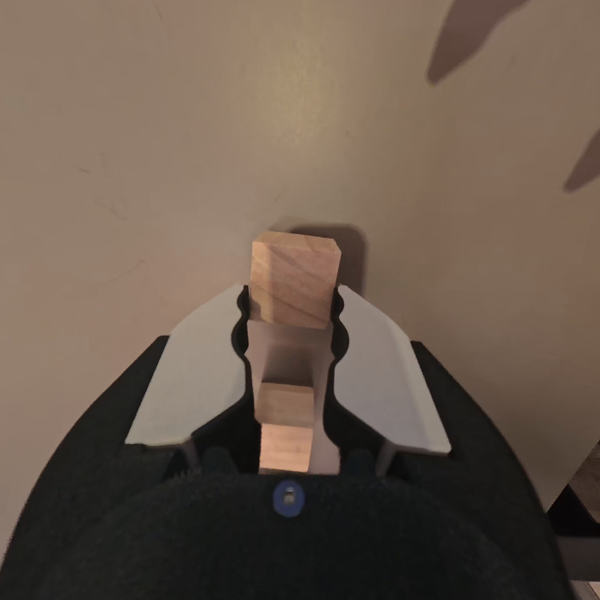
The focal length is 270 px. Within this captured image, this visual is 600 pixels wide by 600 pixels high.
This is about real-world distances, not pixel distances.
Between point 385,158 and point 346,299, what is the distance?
3.19 inches

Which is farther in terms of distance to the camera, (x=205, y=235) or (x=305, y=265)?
(x=205, y=235)

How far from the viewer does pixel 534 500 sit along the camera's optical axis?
5.3cm

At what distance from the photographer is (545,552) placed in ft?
0.15

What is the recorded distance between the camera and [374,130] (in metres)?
0.14

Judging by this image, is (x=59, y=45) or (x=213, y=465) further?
(x=59, y=45)

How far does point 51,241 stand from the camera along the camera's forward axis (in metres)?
0.16

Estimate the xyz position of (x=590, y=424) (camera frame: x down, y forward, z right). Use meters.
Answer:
(0.091, 0.202, 0.209)

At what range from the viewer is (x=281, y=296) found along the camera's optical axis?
127mm

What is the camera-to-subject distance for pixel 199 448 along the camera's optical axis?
61 mm

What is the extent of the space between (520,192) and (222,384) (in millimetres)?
172

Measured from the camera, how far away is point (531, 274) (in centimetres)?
16.3

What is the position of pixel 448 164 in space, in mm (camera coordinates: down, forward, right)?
(-68, 144, 74)

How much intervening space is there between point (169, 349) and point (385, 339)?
7.0cm

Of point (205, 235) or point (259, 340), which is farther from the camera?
point (259, 340)

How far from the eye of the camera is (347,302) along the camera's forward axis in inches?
4.42

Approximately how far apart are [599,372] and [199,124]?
0.29 meters

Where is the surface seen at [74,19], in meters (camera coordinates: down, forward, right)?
(-0.126, 0.125, -0.103)

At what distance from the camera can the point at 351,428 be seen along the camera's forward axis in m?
0.07

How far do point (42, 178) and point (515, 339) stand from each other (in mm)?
297

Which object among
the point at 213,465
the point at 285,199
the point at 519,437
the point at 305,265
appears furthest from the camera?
the point at 519,437

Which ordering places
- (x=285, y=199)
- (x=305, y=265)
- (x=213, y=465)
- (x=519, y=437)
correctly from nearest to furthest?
1. (x=213, y=465)
2. (x=305, y=265)
3. (x=285, y=199)
4. (x=519, y=437)

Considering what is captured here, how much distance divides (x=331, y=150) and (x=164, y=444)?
0.471ft
